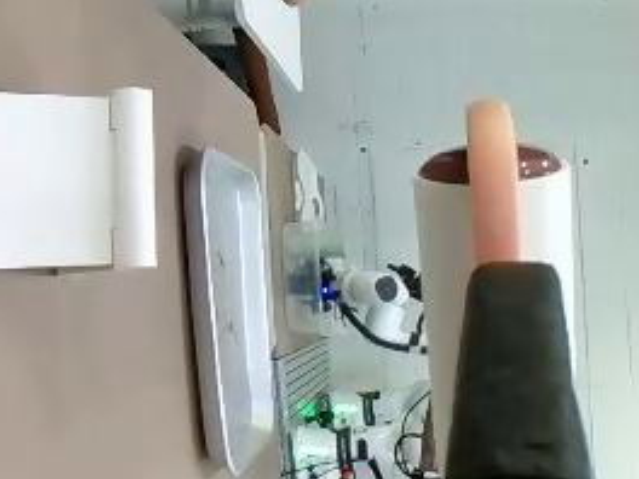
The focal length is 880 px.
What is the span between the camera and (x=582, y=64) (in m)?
3.894

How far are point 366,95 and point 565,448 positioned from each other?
3965mm

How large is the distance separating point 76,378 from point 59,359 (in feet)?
0.098

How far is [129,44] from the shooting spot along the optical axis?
77.7 centimetres

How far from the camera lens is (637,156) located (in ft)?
12.625

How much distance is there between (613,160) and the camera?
3.860 meters

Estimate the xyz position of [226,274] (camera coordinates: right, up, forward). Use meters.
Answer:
(-0.117, -0.043, 1.087)

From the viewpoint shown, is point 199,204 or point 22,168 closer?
point 22,168

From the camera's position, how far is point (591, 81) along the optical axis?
388.6 centimetres

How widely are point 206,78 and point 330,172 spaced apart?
9.721 feet

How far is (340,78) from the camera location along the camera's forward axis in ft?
13.226

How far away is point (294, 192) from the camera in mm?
2584

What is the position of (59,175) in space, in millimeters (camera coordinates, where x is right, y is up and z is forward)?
(-156, 39, 508)

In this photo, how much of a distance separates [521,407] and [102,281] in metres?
0.605

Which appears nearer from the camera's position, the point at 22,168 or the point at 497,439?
the point at 497,439

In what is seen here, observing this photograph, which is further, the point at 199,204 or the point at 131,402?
the point at 199,204

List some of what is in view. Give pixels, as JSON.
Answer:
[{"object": "white roller", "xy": [499, 204]}]

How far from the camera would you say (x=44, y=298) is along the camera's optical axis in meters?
0.577
